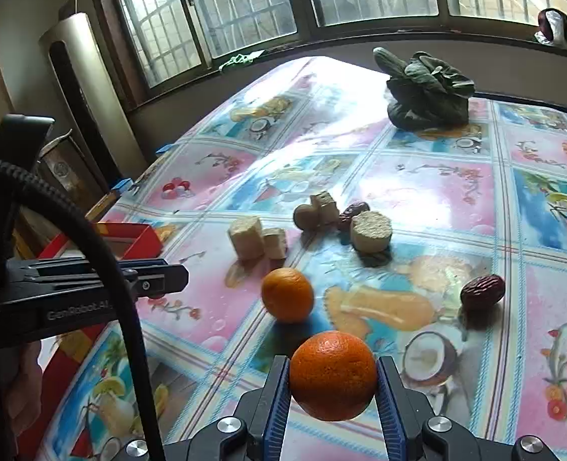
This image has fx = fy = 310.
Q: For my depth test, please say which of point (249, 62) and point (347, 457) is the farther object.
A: point (249, 62)
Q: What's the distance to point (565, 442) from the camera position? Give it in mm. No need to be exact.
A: 72 mm
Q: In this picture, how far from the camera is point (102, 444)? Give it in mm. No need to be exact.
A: 150 mm
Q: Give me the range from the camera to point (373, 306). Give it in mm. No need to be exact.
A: 179 mm
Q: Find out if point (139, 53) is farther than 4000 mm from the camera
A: no
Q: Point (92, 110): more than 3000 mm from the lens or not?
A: no
